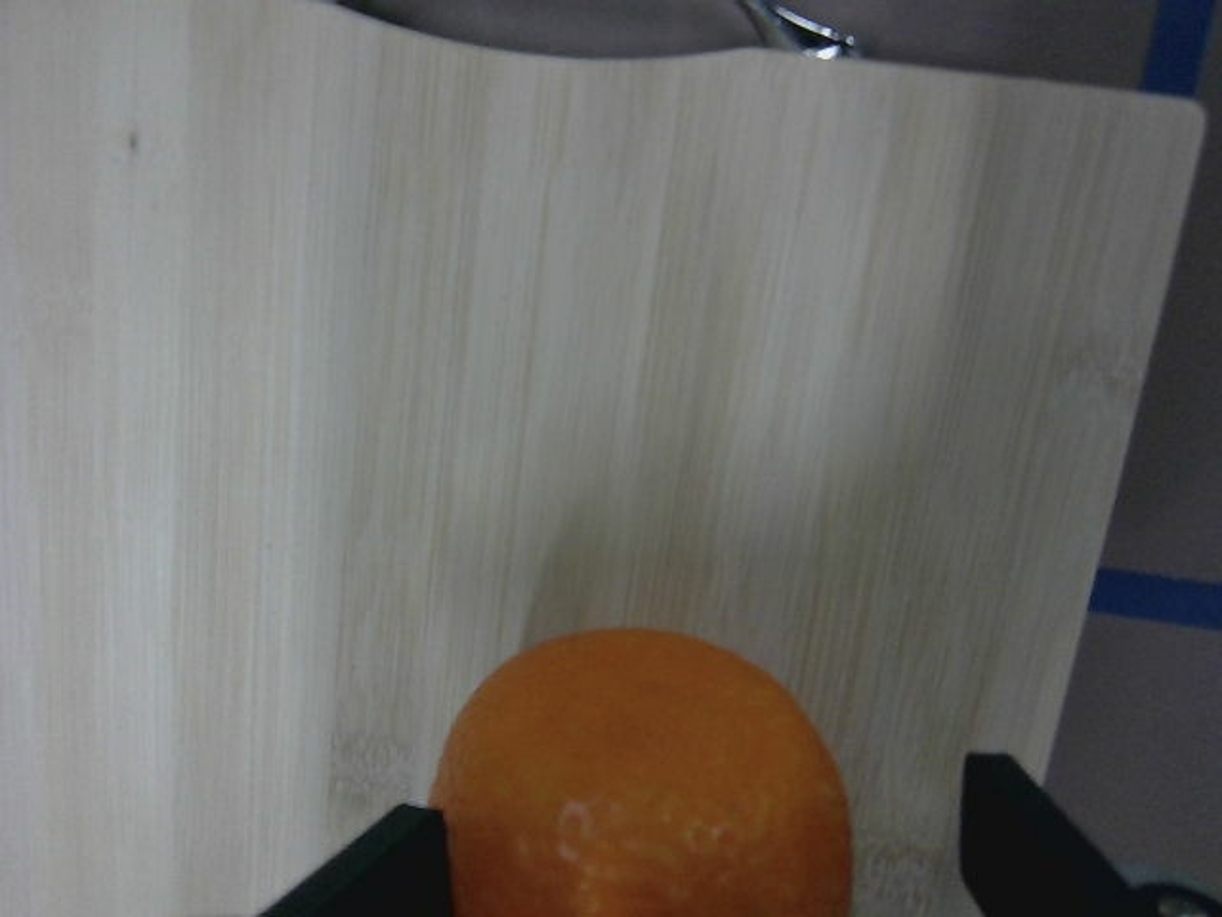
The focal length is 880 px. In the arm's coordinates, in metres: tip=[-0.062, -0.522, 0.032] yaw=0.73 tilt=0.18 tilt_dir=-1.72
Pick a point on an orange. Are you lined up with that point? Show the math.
Orange: at (650, 786)
Spot straight below the gripper: (690, 730)
Gap right in the image ≈ -0.002 m
Gap up in the image ≈ 0.023 m (measured parallel to the ground, though from here the point appears below the landing spot)
Image right, in the arm's axes = (cos(yaw), sin(yaw)) = (cos(0.73), sin(0.73)) = (0.745, 0.667)
Image up, in the arm's axes = (-sin(yaw), cos(yaw)) = (-0.667, 0.745)
Move = gap right × image right + gap up × image up = -0.002 × (0.745, 0.667) + 0.023 × (-0.667, 0.745) = (-0.017, 0.016) m
Target = tip + move = (-0.062, -0.522) + (-0.017, 0.016) = (-0.079, -0.506) m
Length of the move = √((-0.017)² + 0.016²) = 0.023 m
Lined up (within 0.02 m)? 0.023 ≥ 0.02, so no
